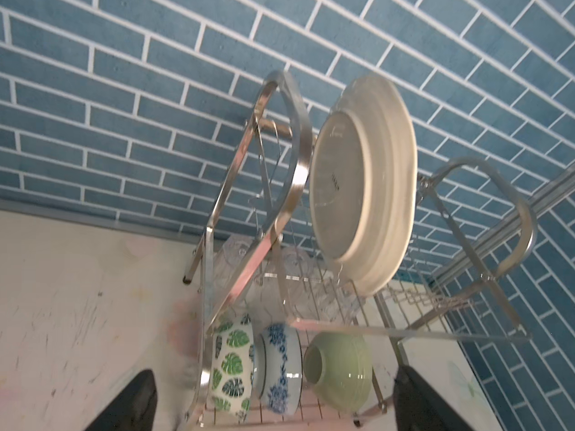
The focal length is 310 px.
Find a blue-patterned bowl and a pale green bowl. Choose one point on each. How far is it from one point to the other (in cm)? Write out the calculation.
Blue-patterned bowl: pixel (280, 342), depth: about 41.1 cm
Pale green bowl: pixel (338, 364), depth: about 44.1 cm
Difference in the image plane: about 9.4 cm
Depth difference = 44.1 - 41.1 = 3.0 cm
Straight-line distance = sqrt(difference in the image plane^2 + depth difference^2) = sqrt(9.4^2 + 3.0^2) = 9.9 cm
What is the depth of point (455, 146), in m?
0.61
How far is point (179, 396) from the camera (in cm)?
44.9
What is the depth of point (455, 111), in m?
0.55
